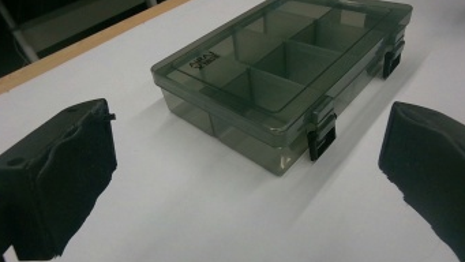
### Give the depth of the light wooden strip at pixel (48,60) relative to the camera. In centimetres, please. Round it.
44

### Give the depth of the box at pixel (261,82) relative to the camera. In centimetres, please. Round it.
22

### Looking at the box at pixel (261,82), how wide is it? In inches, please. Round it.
8

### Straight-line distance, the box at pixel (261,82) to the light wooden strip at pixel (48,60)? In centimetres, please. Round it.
37

